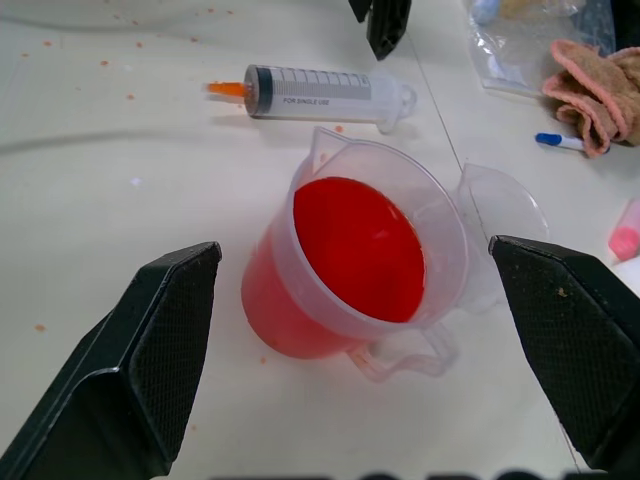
### Is the distance from the camera to point [346, 179] smaller than the distance from the camera to point [148, 395]? (yes/no)
no

### Can you measure point [553, 139] to point [346, 179], in centimetres?
approx. 36.7 cm

### Range to point [379, 149], in centimetres?
approx. 19.1 cm

